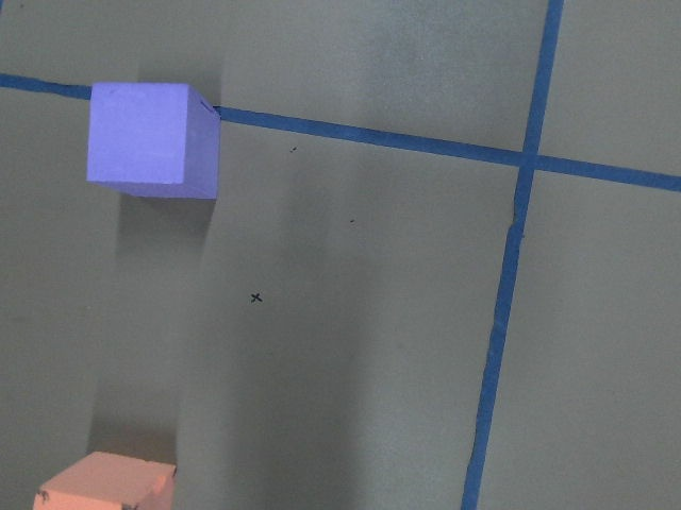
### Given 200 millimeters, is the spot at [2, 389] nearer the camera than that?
No.

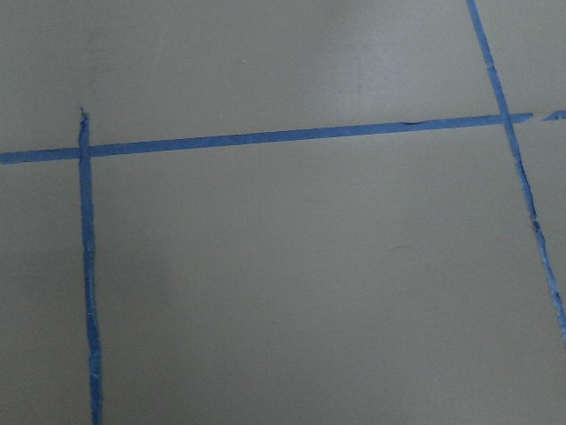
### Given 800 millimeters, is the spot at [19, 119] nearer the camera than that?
Yes.

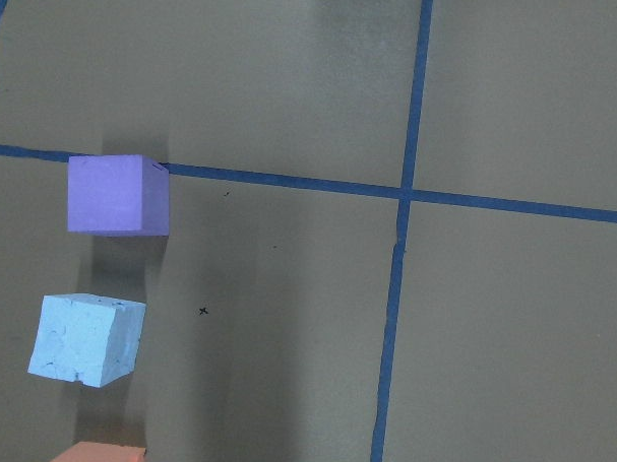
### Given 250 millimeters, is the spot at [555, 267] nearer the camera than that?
No.

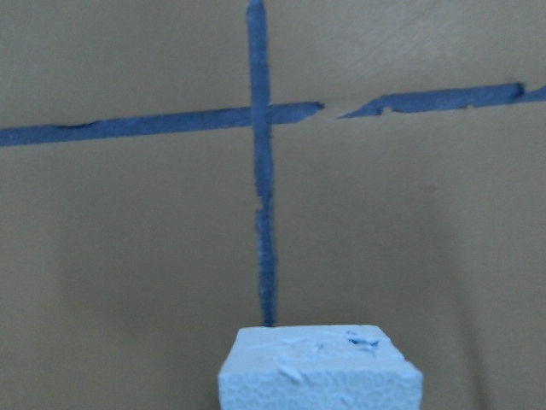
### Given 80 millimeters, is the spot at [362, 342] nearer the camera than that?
No.

